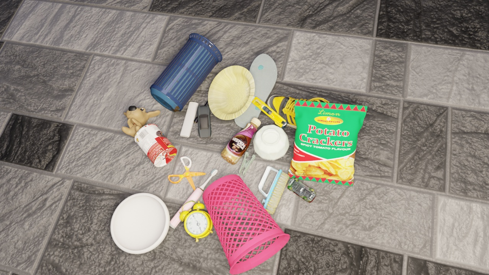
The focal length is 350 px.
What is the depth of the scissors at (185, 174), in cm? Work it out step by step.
Opposite edges: (188, 157), (170, 182)
True size across the line of sight ≈ 9.9 cm
Size in pixels = √((188 − 170)² + (182 − 157)²) = 31 px
Depth = focal length × true size ÷ size in pixels = 350 × 9.9 ÷ 31 = 111.8 cm
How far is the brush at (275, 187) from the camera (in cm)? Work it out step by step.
Opposite edges: (281, 169), (264, 208)
True size across the line of sight ≈ 12.8 cm
Size in pixels = √((281 − 264)² + (208 − 169)²) = 43 px
Depth = focal length × true size ÷ size in pixels = 350 × 12.8 ÷ 43 = 104.2 cm
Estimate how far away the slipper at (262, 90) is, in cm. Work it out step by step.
Opposite edges: (265, 53), (243, 128)
True size across the line of sight ≈ 26.5 cm
Size in pixels = √((265 − 243)² + (128 − 53)²) = 78 px
Depth = focal length × true size ÷ size in pixels = 350 × 26.5 ÷ 78 = 118.9 cm
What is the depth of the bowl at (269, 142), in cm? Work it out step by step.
Opposite edges: (253, 142), (289, 142)
True size across the line of sight ≈ 11.4 cm
Size in pixels = 289 − 253 = 36 px
Depth = focal length × true size ÷ size in pixels = 350 × 11.4 ÷ 36 = 110.8 cm
